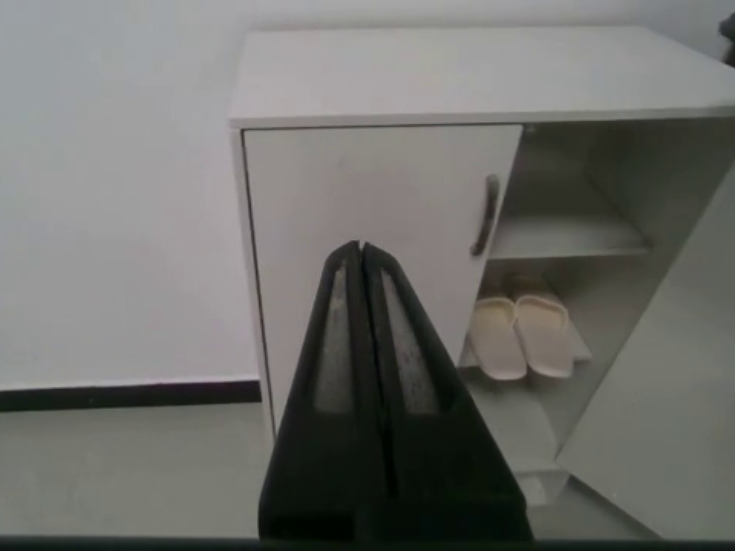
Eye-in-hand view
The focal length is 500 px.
Question: Is the distance from the camera to the point at (417, 196) smaller than the distance from the camera to the point at (189, 499)?
A: Yes B: No
Answer: A

Question: Tell me the distance from the camera to the point at (496, 400).
A: 0.15 m B: 1.10 m C: 0.29 m D: 0.57 m
Answer: B

Question: Distance of the point at (39, 527) from the lens?
A: 0.50 m B: 1.63 m C: 2.93 m D: 0.91 m
Answer: D

